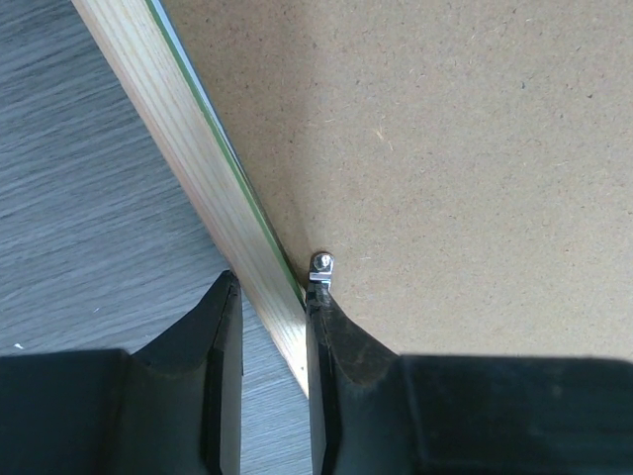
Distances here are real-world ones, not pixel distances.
Q: How far off is point [451, 300] from point [162, 212]?
A: 11.4 cm.
Q: So which is further, point [162, 212] or point [451, 300]?
A: Point [451, 300].
Q: What's the difference between how far point [553, 256] is and how far point [168, 142] is from the camera?
A: 5.3 cm.
Q: Okay, point [191, 334] versus point [535, 135]: which one's closer to the camera?
A: Point [191, 334].
Q: Estimate how far point [191, 334] lies from point [134, 309] in the physical scene.
A: 8.0 cm.
Q: Point [134, 309] is how far from the camera?
A: 15.8 cm.
